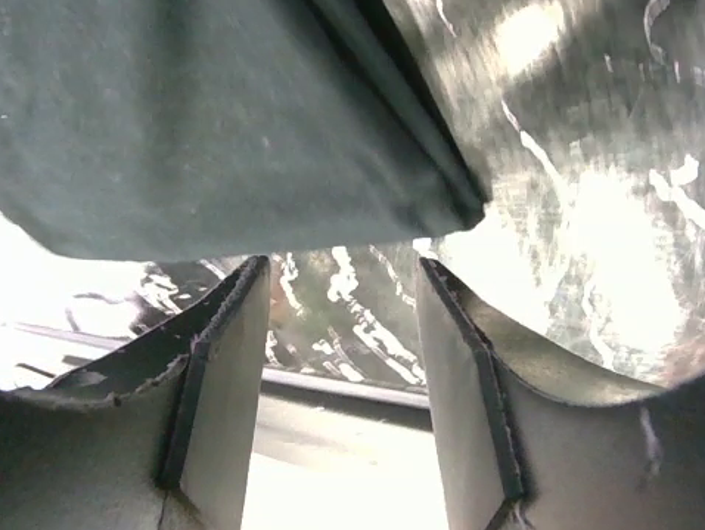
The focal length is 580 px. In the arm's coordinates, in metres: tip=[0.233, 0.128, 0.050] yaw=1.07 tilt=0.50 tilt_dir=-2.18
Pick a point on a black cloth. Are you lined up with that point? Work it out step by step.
Black cloth: at (137, 27)
Where the gripper would land: (403, 176)
Gap right in the picture ~ -0.095 m
Gap up in the picture ~ 0.024 m
Picture right, in the arm's axes = (cos(yaw), sin(yaw)) = (cos(1.07), sin(1.07)) = (0.480, 0.877)
Picture up, in the arm's axes = (-sin(yaw), cos(yaw)) = (-0.877, 0.480)
Move = gap right * picture right + gap up * picture up = -0.095 * (0.480, 0.877) + 0.024 * (-0.877, 0.480) = (-0.067, -0.072) m
Target = tip + move = (0.233, 0.128) + (-0.067, -0.072) = (0.166, 0.056) m
Length of the move = sqrt((-0.067)**2 + (-0.072)**2) = 0.098 m
Lined up (within 0.02 m)? 0.098 >= 0.02, so no
